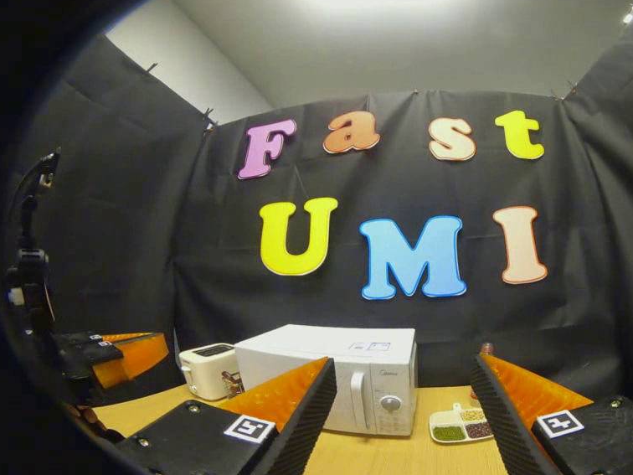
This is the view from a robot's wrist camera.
- distance from camera to the spot at pixel <357, 188>? (Unit: cm)
- 96.5 centimeters
- In terms of distance from the camera, does the spot at pixel <288, 100> exceed the spot at pixel <492, 296>? Yes or no?
- yes
- At what distance from the camera does the spot at pixel <342, 430> appear? (Unit: cm)
- 47.0 centimeters
- Depth order question: does the spot at pixel <254, 281> come after the spot at pixel <575, 256> going away from the camera? Yes or no?
- yes
- I want to know how far the spot at pixel <342, 430> is from the spot at pixel <575, 256>. (Unit: cm)
- 94.8 centimeters
- Tell me the distance from the viewpoint to the spot at pixel <480, 321>. (Unit: cm)
- 68.8 centimeters
